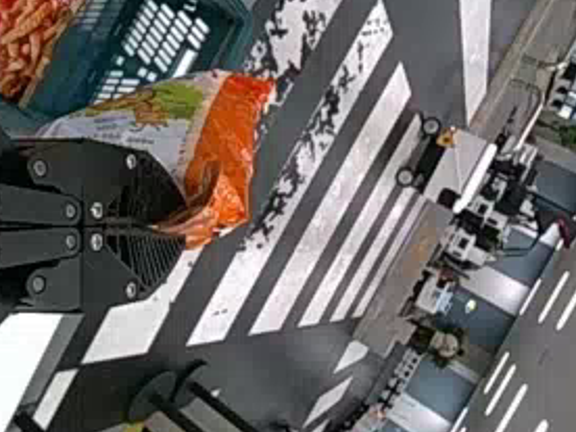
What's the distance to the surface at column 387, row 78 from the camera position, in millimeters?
approximately 3133 mm
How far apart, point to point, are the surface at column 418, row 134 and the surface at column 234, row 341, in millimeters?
approximately 2640 mm
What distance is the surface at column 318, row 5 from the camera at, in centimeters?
approximately 209.2 cm
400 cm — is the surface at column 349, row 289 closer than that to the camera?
no
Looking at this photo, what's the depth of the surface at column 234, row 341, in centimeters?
approximately 315.9 cm
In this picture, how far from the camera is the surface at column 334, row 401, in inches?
approximately 319.3 in
